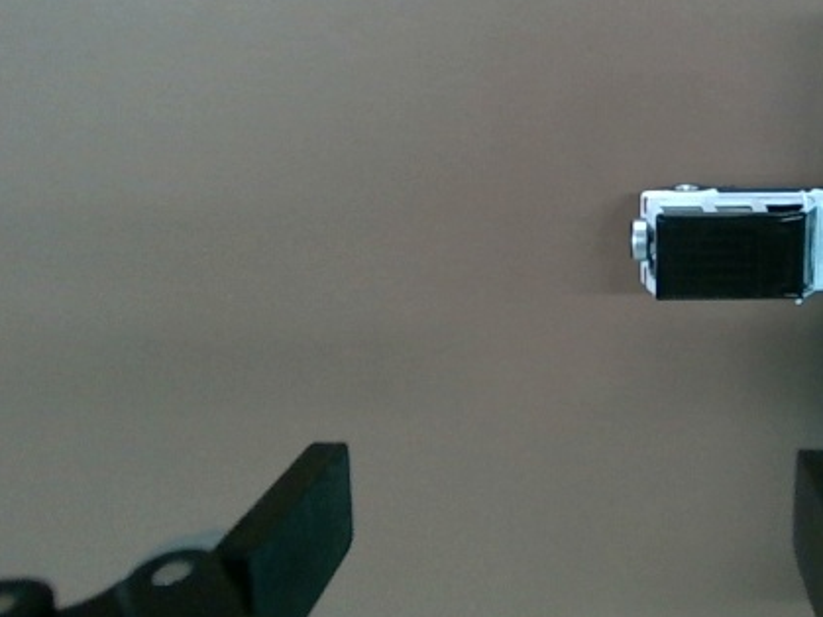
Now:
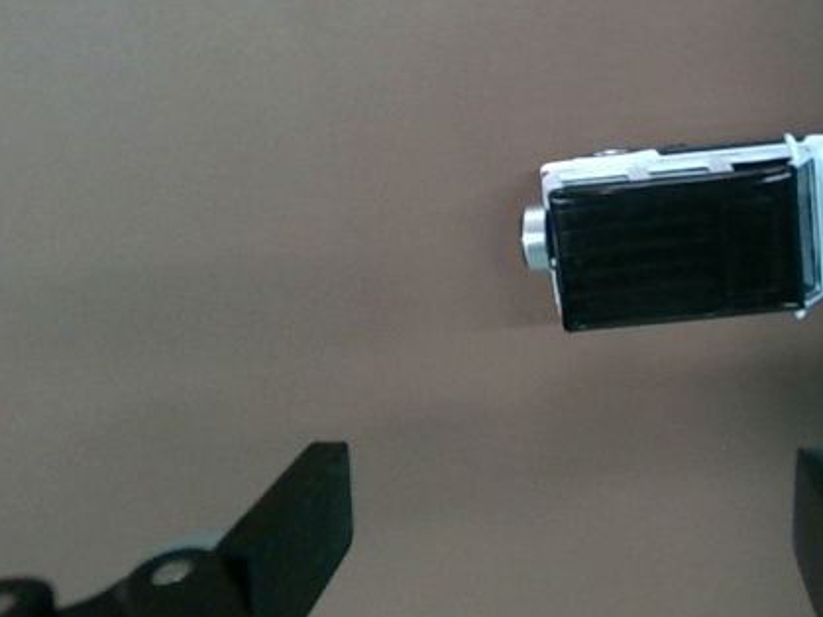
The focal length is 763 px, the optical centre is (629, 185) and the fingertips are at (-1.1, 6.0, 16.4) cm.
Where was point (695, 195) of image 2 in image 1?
[744, 225]
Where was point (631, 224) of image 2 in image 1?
[703, 239]
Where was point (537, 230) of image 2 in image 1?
[640, 235]
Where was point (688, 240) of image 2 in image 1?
[737, 251]
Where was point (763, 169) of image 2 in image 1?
[785, 212]
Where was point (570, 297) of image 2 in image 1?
[662, 279]
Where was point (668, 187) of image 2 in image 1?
[728, 218]
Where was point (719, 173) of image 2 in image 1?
[759, 212]
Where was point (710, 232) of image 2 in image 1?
[750, 248]
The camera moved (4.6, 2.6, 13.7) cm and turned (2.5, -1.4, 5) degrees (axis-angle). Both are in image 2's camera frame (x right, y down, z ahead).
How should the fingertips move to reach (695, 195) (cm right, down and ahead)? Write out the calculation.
In image 1: (744, 225)
Lens distortion: small
Without the rotation = (744, 225) rotated by (-2.5, 1.4, -5) degrees = (768, 248)
Shift in x = 768 - 695 = 73 px
Pixels from centre = 768 - 629 = 139 px
Depth = (focal length * move right - pixels from centre * move ahead) / shift = (763 * 4.6 - 139 * 13.7) / 73 = (3509.8 - 1904.3) / 73 = 1605.5 / 73 = 22.0 cm
Right of the camera = (x - centre x) * depth / focal length = (695 - 629) * 22.0 / 763 = 1.9 cm
Down from the camera = (y - centre y) * depth / focal length = (195 - 185) * 22.0 / 763 = 0.3 cm
Offset = (right, down, depth) - fingertips = (1.9, 0.3, 22.0) - (-1.1, 6.0, 16.4) = (3.0, -5.7, 5.6) cm
Would the fingertips close on that exact spot? no
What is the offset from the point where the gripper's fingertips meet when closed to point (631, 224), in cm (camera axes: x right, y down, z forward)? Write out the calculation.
In image 1: (703, 239)
Lens distortion: small
Without the rotation = (703, 239) rotated by (-2.5, 1.4, -5) degrees = (728, 265)
Shift in x = 728 - 631 = 97 px
Pixels from centre = 728 - 629 = 99 px
Depth = (focal length * move right - pixels from centre * move ahead) / shift = (763 * 4.6 - 99 * 13.7) / 97 = (3509.8 - 1356.3) / 97 = 2153.5 / 97 = 22.2 cm
Right of the camera = (x - centre x) * depth / focal length = (631 - 629) * 22.2 / 763 = 0.1 cm
Down from the camera = (y - centre y) * depth / focal length = (224 - 185) * 22.2 / 763 = 1.1 cm
Offset = (right, down, depth) - fingertips = (0.1, 1.1, 22.2) - (-1.1, 6.0, 16.4) = (1.2, -4.9, 5.8) cm
Would the fingertips close on that exact spot? no
